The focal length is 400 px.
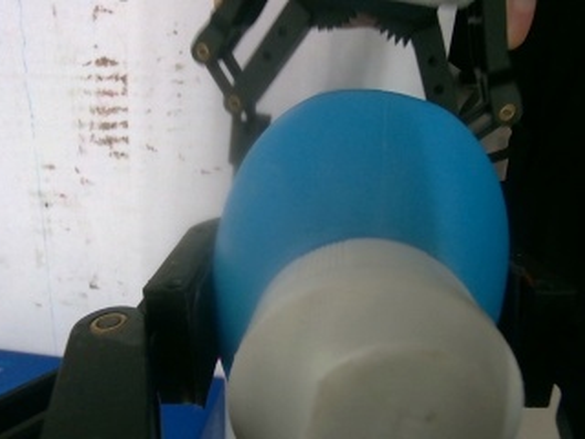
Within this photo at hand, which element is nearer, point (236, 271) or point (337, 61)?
point (236, 271)

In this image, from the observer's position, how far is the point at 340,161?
0.077m

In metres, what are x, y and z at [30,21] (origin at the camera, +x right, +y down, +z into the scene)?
(-0.198, -0.150, 0.302)

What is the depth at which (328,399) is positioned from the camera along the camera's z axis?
5.0 centimetres

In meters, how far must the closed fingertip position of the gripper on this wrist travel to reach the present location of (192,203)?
0.235

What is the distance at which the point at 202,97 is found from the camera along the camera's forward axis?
1.008ft

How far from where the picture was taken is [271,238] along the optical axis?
0.253 feet

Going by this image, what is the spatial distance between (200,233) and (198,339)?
3.2 centimetres

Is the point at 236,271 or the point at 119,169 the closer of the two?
the point at 236,271

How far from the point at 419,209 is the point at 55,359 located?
0.408 metres

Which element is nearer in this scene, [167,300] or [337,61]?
[167,300]

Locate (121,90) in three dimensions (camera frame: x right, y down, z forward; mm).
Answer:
(-133, -100, 310)

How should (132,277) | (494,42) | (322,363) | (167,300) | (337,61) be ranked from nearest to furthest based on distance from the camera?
(322,363) < (167,300) < (494,42) < (337,61) < (132,277)

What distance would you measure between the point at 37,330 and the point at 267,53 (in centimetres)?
34.1

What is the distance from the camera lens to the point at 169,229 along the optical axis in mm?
335

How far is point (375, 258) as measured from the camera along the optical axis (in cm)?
6.2

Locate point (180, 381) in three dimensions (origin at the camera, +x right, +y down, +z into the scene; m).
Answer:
(-0.022, 0.032, 0.078)

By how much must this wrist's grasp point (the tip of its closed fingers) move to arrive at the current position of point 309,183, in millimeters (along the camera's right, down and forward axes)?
(-9, -15, -37)

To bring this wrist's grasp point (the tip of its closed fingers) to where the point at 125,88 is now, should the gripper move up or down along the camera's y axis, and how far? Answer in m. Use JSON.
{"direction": "up", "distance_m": 0.109}

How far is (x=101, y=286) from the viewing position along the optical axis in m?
0.353

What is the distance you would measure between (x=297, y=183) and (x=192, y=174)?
0.260m

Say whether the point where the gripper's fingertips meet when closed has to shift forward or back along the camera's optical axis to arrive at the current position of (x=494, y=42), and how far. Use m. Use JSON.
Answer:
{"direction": "forward", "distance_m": 0.063}

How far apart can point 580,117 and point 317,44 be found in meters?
0.245

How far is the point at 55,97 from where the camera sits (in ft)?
1.034

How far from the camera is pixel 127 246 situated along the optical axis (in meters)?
0.341

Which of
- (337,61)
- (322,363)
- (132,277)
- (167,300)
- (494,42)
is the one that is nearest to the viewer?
(322,363)

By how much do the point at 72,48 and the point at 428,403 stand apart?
35.1 cm
